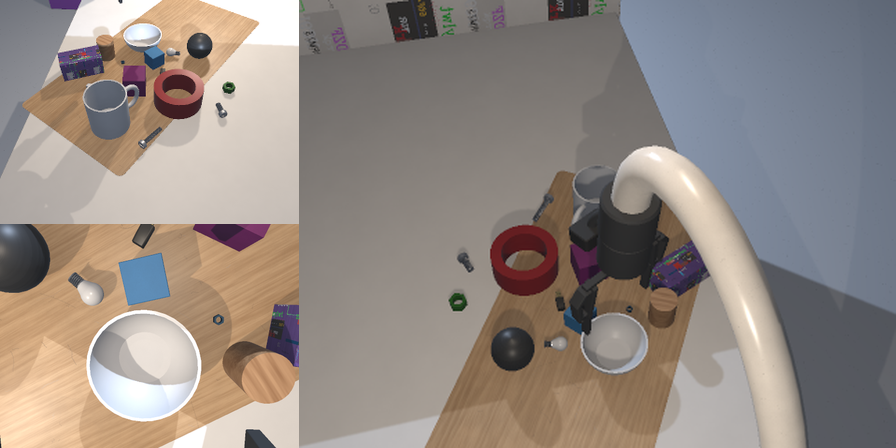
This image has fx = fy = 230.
### Checking: how far is the bulb seen at (87,290) from the nut seen at (221,319)?
A: 13.7 centimeters
B: 66.1 centimeters
C: 30.1 centimeters
A

### Next, the distance between the plug seen at (145,230) and the cylinder seen at (259,372).
A: 16.4 centimeters
B: 26.4 centimeters
A

### distance from camera to the cylinder seen at (259,372)?
A: 19.3 centimeters
B: 9.5 centimeters
A

### How much more distant than the ball seen at (5,252) is the plug seen at (145,230)?
A: 6.3 centimeters
B: 3.2 centimeters
C: 8.9 centimeters
D: 4.5 centimeters
D

### how about point (214,425), is it farther than 60 centimeters from the camera
A: Yes
B: No
B

### Judge whether the bulb seen at (87,290) lies more than 50 centimeters away from the camera.
A: No
B: Yes
A

